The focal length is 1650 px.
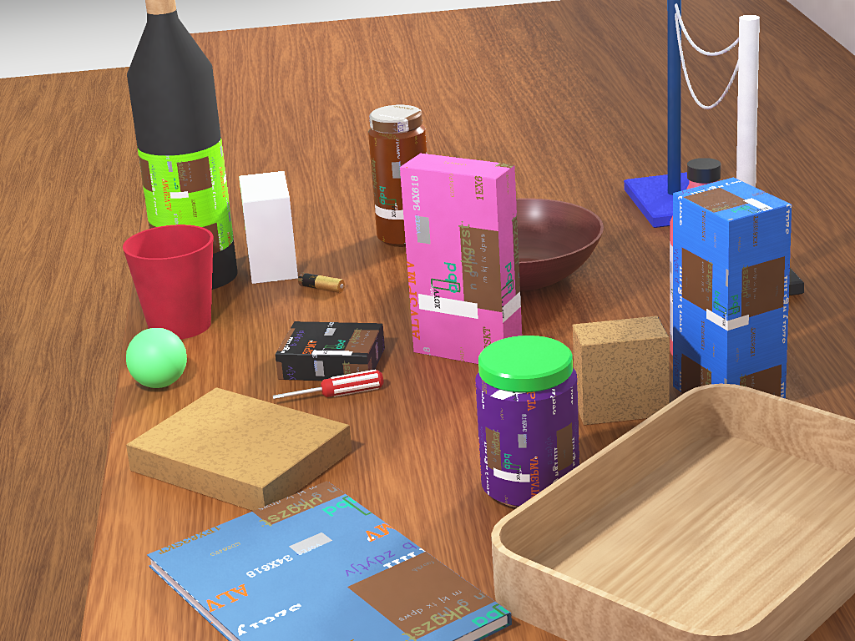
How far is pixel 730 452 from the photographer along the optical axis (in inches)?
54.49

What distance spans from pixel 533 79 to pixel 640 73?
0.153 meters

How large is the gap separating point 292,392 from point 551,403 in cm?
31.8

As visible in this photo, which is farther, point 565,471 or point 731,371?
point 731,371

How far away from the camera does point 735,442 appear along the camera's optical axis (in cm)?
139.8

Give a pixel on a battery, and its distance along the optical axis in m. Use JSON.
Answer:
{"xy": [321, 282], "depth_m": 1.740}

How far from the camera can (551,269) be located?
5.453 ft

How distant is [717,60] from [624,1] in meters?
0.378

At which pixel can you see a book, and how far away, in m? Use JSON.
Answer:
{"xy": [323, 577], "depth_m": 1.240}

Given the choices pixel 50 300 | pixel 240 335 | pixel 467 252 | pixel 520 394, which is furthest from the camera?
pixel 50 300

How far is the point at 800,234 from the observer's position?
180.1 cm

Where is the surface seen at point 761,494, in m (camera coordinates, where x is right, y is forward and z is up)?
(0.267, 1.322, -0.139)

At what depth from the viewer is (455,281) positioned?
1.541 m

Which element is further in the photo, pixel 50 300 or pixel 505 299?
pixel 50 300

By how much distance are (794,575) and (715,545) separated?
0.068m

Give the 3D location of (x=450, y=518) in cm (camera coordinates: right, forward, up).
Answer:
(1.8, 132.4, -15.9)

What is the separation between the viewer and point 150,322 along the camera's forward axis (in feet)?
5.450

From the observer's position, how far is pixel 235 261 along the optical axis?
5.878 feet

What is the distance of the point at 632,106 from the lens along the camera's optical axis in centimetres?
223.7
